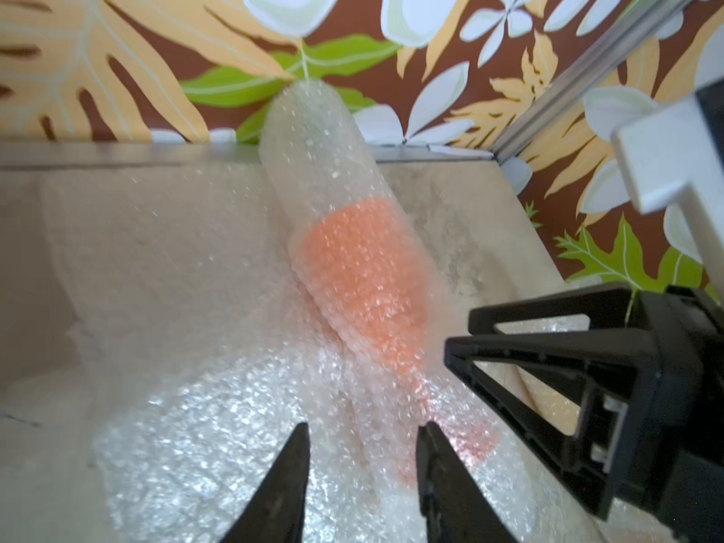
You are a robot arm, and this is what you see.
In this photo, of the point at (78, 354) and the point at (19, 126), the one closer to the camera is the point at (78, 354).
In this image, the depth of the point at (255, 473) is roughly 191 mm.
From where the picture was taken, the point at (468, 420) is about 191 mm away.
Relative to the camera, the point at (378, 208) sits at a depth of 215 mm.
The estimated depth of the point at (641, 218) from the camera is 414 mm.
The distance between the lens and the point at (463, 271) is 352 mm.
